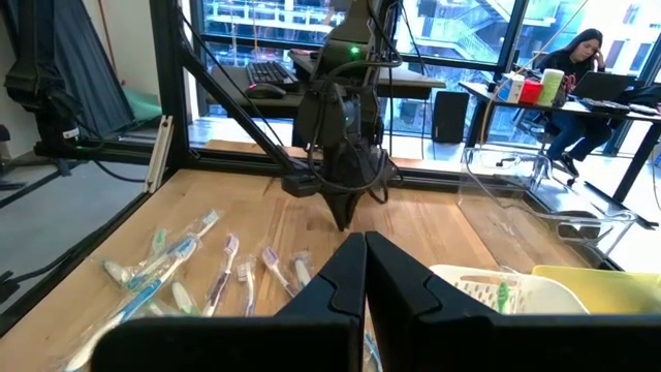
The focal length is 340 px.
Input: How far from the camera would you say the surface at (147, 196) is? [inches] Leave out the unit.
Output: 22.2
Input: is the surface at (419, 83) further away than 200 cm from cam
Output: no
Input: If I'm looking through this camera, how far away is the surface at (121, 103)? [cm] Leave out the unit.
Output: 296.5
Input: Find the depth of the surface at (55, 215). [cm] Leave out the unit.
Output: 185.3
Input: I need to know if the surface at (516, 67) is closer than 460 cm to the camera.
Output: yes
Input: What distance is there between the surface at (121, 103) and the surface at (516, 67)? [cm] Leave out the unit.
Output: 383.9
